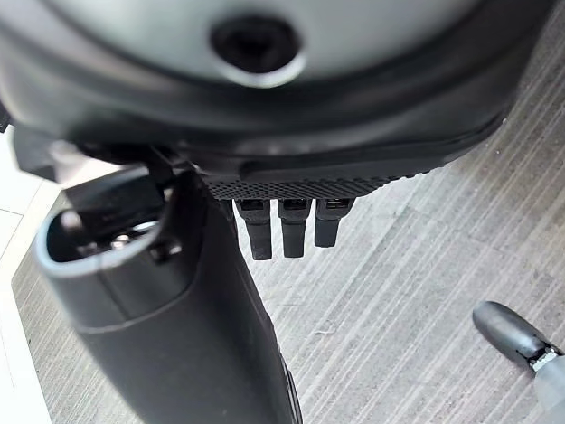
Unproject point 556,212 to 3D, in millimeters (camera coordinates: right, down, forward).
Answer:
(518, 2, 510)

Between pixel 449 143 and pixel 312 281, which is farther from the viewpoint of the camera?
pixel 312 281

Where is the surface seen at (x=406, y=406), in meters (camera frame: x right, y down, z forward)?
(0.263, 0.413, 0.564)

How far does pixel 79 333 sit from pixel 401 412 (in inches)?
28.31

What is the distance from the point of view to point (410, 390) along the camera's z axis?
0.565 m

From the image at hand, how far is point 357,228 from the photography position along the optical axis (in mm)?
663

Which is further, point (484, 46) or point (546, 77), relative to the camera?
point (546, 77)

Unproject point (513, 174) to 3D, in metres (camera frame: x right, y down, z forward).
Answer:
(0.466, -0.076, 0.552)

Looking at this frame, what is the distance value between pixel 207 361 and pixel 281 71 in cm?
5.9

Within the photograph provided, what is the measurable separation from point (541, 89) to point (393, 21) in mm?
755

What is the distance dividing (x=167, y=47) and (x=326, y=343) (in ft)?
2.343

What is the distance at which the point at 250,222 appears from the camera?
0.508ft

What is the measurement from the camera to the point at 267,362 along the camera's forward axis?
0.239ft

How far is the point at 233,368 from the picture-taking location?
0.200 feet

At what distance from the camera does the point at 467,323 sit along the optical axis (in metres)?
0.543

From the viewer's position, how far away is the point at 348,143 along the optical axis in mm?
63

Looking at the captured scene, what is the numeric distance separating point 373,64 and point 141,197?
48mm

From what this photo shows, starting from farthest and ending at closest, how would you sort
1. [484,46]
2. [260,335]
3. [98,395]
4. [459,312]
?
[98,395] > [459,312] > [260,335] > [484,46]

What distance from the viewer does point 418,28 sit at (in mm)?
43

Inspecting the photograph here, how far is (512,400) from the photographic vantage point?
0.493 meters

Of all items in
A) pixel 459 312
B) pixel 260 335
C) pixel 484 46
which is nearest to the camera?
pixel 484 46

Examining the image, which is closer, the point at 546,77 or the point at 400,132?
the point at 400,132

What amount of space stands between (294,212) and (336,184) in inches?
2.37
